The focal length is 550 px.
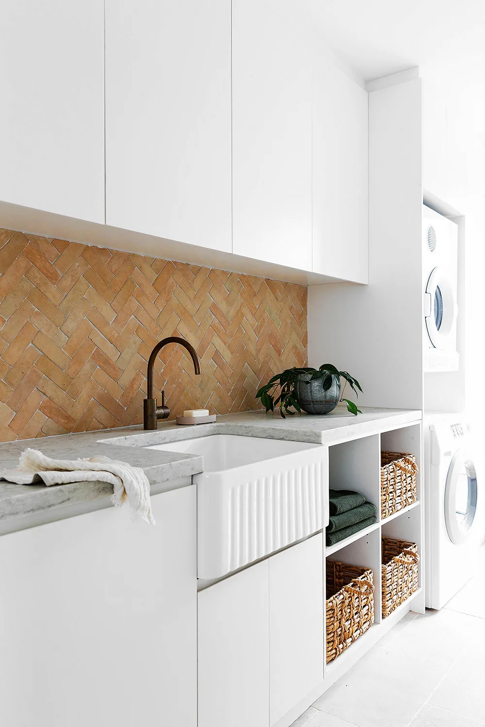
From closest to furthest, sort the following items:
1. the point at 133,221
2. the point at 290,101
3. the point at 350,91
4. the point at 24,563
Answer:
the point at 24,563 → the point at 133,221 → the point at 290,101 → the point at 350,91

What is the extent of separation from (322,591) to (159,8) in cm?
186

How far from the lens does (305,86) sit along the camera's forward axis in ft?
7.30

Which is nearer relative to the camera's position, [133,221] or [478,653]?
[133,221]

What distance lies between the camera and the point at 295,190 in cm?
218

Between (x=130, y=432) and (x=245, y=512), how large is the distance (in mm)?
603

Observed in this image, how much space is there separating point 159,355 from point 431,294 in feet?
4.67

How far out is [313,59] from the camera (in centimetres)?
228

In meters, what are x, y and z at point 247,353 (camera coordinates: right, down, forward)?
(0.02, -0.05, 2.54)

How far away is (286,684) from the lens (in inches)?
64.8

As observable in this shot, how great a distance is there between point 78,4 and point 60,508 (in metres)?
1.22

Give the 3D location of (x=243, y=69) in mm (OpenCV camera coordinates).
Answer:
(4, -1016, 1906)

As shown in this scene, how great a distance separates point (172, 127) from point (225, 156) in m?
0.25

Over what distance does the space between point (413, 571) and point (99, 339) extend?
68.3 inches

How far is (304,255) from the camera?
226 cm

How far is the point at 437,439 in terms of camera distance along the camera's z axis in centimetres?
258

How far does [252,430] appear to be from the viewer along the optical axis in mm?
1988

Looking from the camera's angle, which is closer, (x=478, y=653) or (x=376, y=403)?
(x=478, y=653)

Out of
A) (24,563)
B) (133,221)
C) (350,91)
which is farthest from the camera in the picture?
(350,91)

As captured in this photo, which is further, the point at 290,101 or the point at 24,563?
the point at 290,101

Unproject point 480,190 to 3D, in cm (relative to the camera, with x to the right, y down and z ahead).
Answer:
(148, -108, 343)

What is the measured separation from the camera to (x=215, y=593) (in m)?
1.38

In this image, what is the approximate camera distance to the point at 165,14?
63.4 inches
